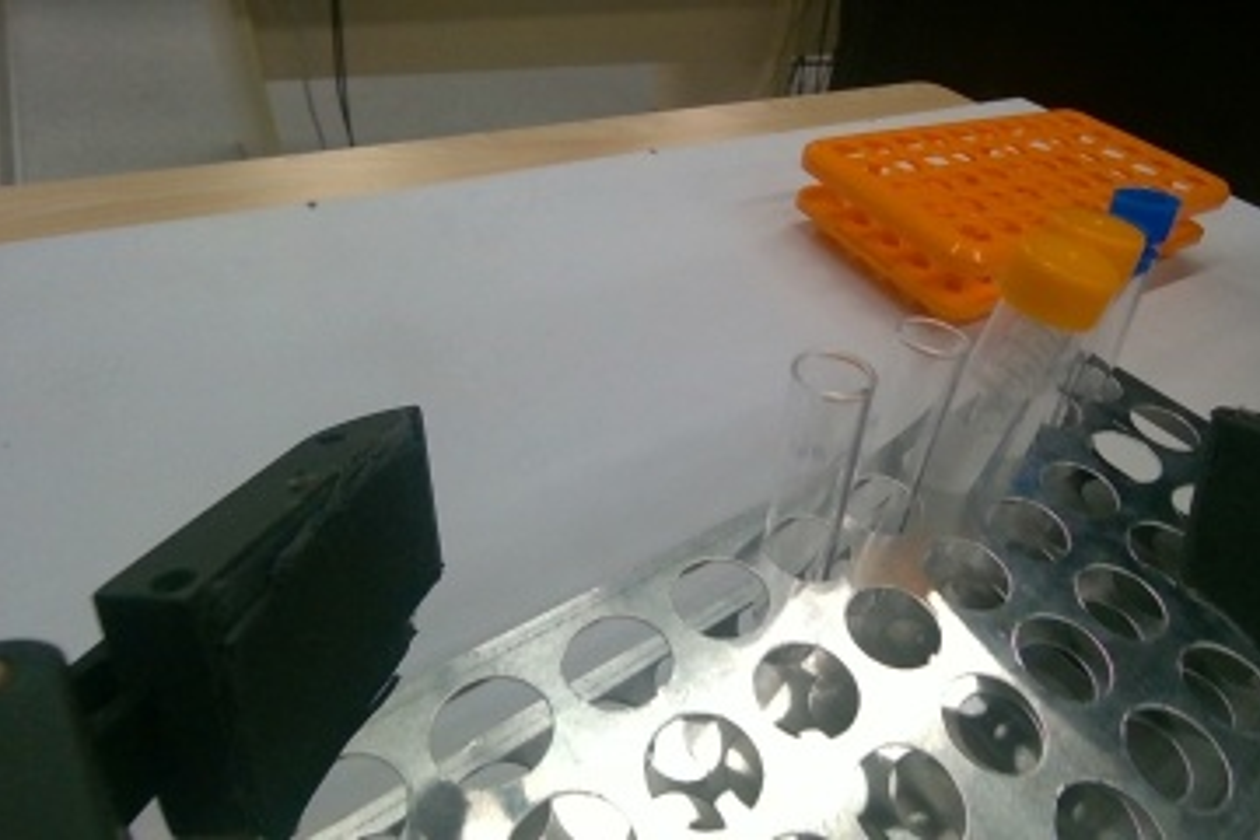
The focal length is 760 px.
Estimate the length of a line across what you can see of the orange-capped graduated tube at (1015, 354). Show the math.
True size ~ 6.5 cm
Edges: (924, 508), (1082, 243)
Apparent size = sqrt((1082 - 924)**2 + (508 - 243)**2) = 309 px
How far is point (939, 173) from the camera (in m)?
0.40
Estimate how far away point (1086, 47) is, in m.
1.21
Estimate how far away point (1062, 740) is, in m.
0.13
